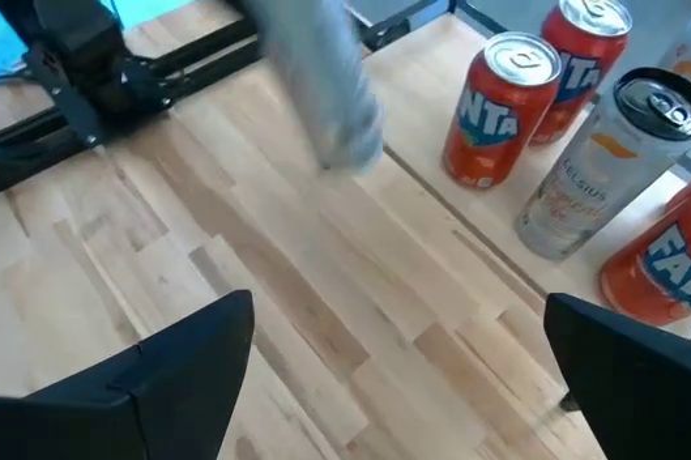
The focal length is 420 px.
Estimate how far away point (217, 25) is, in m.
0.69
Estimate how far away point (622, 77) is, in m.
0.24
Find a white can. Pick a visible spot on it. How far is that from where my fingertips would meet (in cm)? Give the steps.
Where the fingertips would meet: at (411, 307), depth ≈ 10.9 cm
White can: at (651, 116), depth ≈ 23.2 cm
Forward = object depth - fingertip depth = 23.2 - 10.9 = 12.3 cm
Right of the fingertips ≈ 14.5 cm
Down from the fingertips ≈ -8.4 cm
Distance = √(forward² + right² + down²) = √(12.3² + 14.5² + (-8.4)²) = 20.8 cm
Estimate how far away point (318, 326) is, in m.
0.47
